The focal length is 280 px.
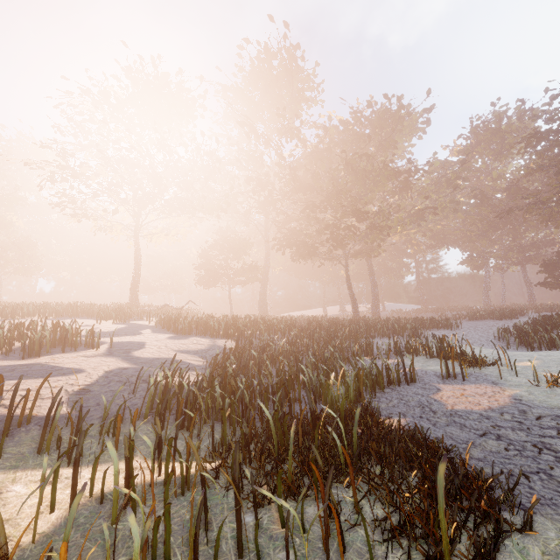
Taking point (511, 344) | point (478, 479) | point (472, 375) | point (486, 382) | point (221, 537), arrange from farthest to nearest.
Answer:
point (511, 344)
point (472, 375)
point (486, 382)
point (478, 479)
point (221, 537)

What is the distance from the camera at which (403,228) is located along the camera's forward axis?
37812 mm

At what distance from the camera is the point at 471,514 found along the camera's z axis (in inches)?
134

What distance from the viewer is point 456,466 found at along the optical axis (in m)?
4.36

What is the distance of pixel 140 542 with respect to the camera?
2.73m

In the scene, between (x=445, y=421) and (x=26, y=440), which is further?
(x=445, y=421)

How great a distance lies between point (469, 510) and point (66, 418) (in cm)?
756

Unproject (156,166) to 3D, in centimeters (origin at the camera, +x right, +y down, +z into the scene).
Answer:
(-1112, -1018, 2516)

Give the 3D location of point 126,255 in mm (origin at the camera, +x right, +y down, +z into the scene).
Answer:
(-32718, -5127, 59656)

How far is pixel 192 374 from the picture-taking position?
36.9ft

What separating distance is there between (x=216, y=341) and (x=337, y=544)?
14887mm

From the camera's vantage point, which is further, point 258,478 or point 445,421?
point 445,421

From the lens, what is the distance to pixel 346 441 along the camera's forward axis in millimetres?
5223

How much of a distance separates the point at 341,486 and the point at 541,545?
7.36ft

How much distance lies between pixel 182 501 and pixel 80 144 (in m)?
35.5

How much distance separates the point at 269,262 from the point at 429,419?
3914 centimetres

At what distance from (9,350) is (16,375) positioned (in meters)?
3.12

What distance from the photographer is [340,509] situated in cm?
351

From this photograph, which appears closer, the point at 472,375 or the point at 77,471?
the point at 77,471

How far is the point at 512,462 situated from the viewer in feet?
14.3

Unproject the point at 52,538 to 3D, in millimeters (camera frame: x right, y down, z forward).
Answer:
(-2854, 3250, 3520)

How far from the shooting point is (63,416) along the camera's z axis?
632 centimetres

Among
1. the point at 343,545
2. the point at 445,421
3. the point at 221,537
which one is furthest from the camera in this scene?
the point at 445,421
